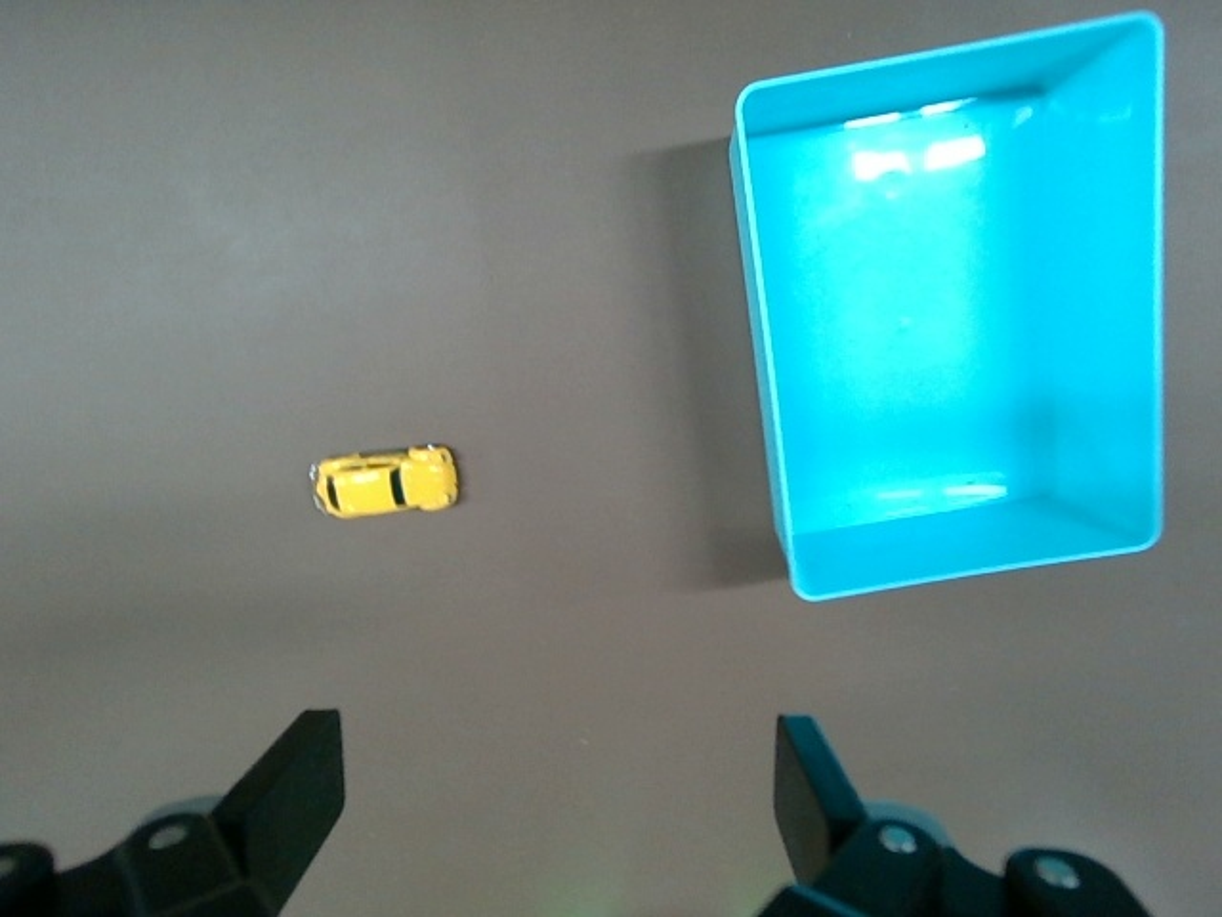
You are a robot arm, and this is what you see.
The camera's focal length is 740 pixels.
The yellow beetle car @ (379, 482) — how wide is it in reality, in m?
0.046m
